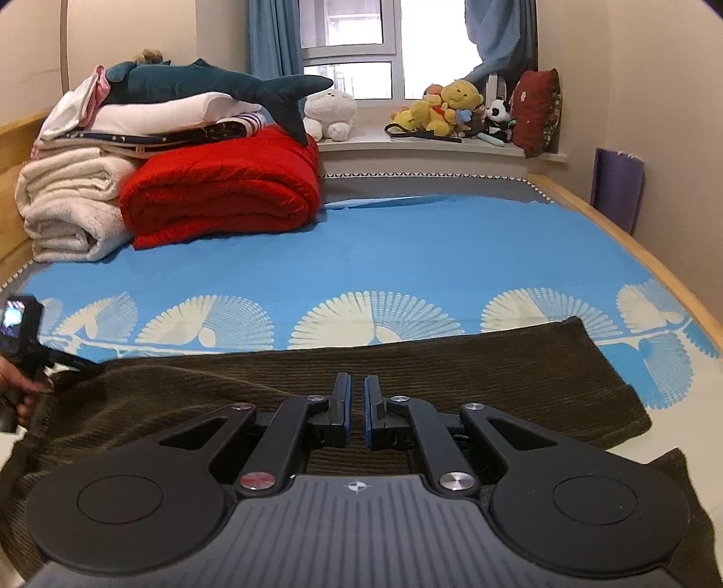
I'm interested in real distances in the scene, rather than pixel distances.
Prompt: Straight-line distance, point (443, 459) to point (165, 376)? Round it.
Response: 0.47 metres.

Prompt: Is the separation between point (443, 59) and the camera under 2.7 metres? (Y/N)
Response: Y.

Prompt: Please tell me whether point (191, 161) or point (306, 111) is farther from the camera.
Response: Point (306, 111).

